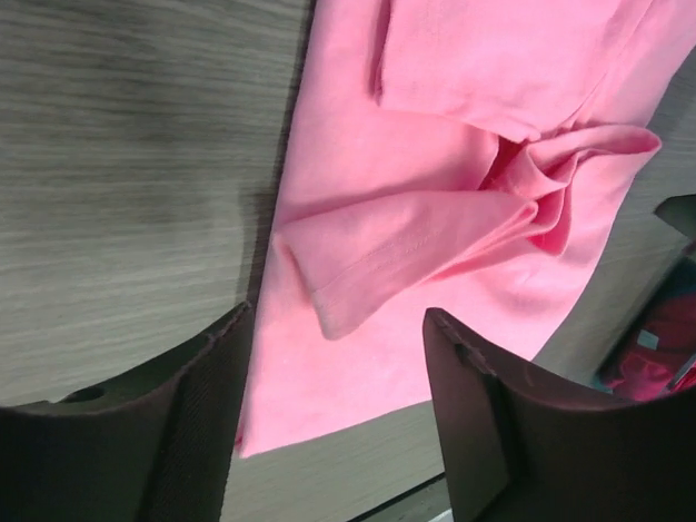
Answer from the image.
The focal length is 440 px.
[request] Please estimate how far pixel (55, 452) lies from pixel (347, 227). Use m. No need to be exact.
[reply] Roughly 0.14 m.
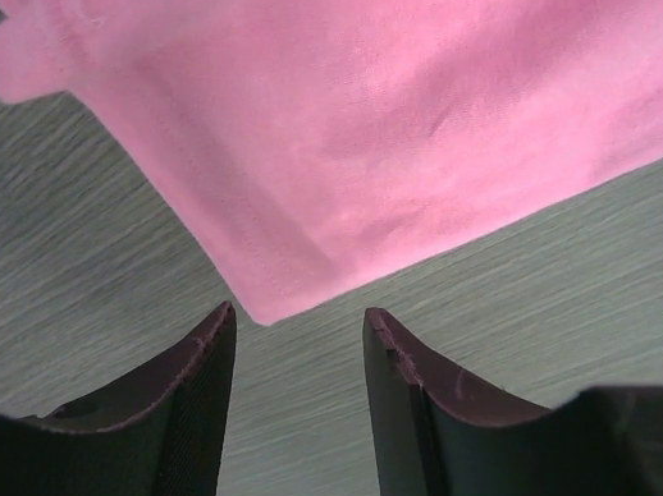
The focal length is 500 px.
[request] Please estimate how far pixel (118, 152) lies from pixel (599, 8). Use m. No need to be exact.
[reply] Roughly 0.14 m.
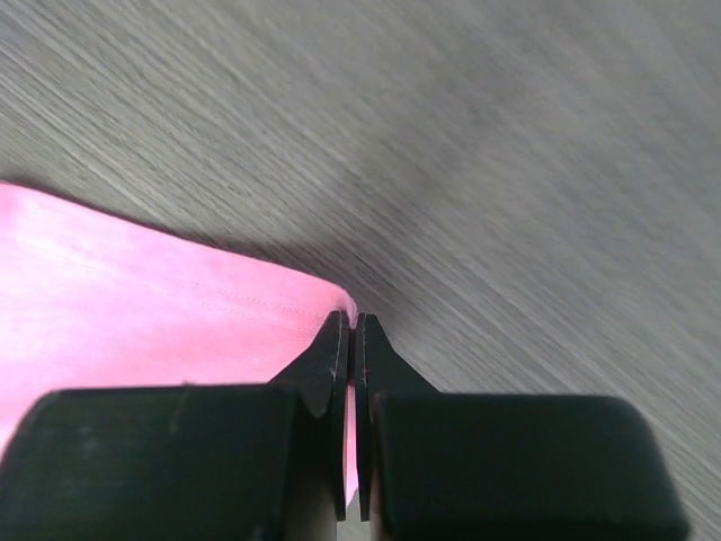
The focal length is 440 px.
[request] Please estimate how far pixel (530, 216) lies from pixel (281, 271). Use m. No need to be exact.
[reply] Roughly 0.10 m.
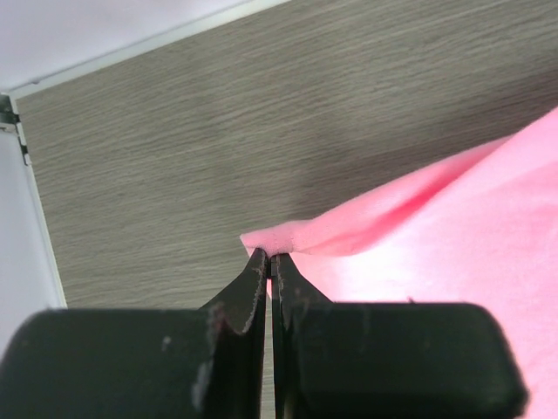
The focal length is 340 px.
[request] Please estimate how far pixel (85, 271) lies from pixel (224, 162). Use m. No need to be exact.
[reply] Roughly 0.16 m.
